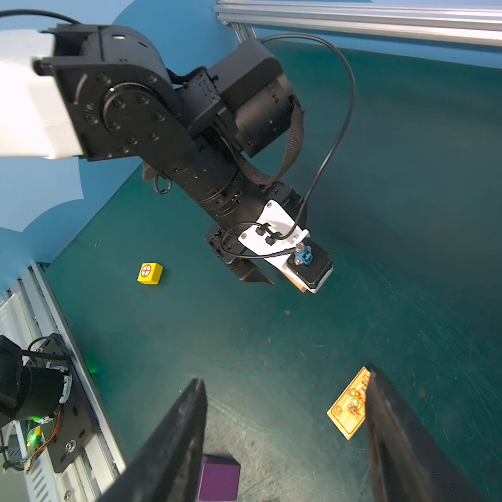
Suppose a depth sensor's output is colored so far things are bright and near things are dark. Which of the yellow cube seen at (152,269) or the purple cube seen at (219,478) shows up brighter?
the yellow cube
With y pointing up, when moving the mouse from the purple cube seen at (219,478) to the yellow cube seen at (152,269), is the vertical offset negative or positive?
positive
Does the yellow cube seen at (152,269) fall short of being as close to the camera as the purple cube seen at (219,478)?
yes
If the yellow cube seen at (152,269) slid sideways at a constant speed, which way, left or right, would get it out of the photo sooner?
left
